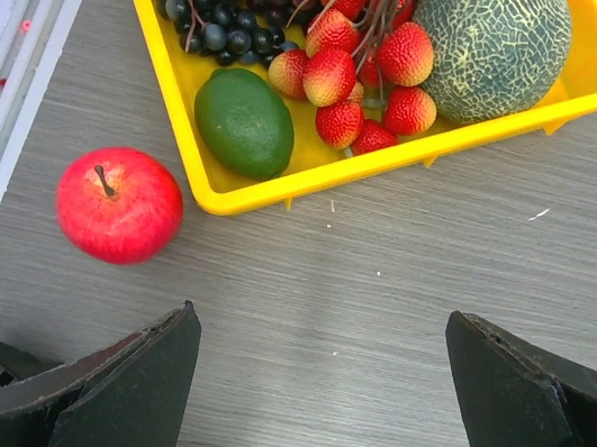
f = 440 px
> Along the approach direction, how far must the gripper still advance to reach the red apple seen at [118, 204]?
12.2 centimeters from the fingertips.
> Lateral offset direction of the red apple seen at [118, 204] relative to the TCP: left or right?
Confirmed: left.
